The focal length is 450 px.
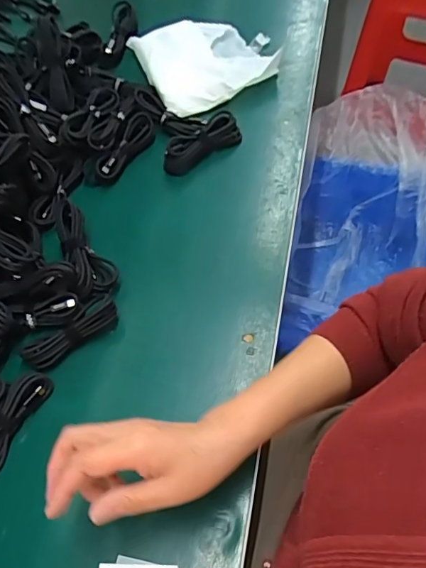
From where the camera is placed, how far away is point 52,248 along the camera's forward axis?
58.5 cm

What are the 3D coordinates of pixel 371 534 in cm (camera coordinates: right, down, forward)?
(8.7, 13.6, 21.9)

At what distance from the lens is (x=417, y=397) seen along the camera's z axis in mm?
244

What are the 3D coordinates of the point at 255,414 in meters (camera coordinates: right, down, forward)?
(0.034, 0.108, 0.346)

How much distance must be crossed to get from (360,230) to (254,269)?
45.57 inches

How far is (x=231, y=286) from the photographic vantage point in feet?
1.762

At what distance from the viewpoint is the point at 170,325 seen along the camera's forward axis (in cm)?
51.0

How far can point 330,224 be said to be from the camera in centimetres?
161.8

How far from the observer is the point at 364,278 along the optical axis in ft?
5.049

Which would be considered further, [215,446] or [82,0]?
[82,0]

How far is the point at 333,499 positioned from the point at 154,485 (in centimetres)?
12.2

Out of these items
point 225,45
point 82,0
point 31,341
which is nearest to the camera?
point 31,341

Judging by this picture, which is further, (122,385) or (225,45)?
(225,45)

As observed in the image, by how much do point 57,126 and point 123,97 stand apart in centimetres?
12.2

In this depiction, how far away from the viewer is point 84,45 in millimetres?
786

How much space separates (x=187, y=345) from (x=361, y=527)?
0.962 feet

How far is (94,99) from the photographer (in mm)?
677

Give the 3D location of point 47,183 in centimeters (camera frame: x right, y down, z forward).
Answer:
(-20.7, -11.0, 60.3)

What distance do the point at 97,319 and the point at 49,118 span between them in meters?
0.307

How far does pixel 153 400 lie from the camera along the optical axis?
456mm

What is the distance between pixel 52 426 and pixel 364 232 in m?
1.376

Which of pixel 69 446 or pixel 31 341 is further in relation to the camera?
pixel 31 341

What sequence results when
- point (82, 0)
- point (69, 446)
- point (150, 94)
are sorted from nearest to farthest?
point (69, 446) → point (150, 94) → point (82, 0)
